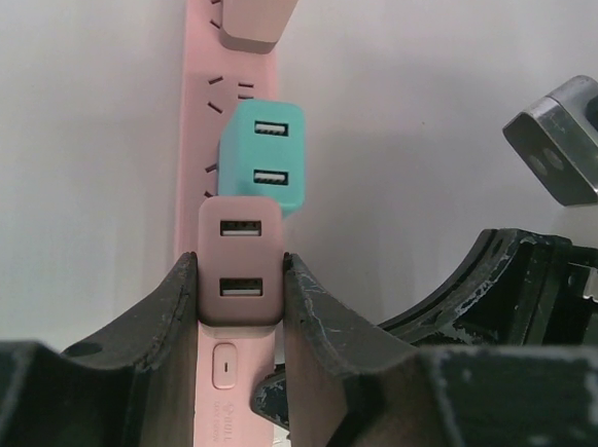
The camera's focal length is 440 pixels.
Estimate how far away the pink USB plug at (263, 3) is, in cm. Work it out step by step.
Actual size ~ 2.9 cm
Edge pixels: (222, 2), (295, 5)
Size in the image = sqrt((295 - 222)**2 + (5 - 2)**2) = 73 px
Distance = focal length * actual size / size in the image = 440 * 2.9 / 73 = 17.5 cm
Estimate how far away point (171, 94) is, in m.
0.23
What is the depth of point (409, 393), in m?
0.04
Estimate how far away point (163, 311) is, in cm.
9.5
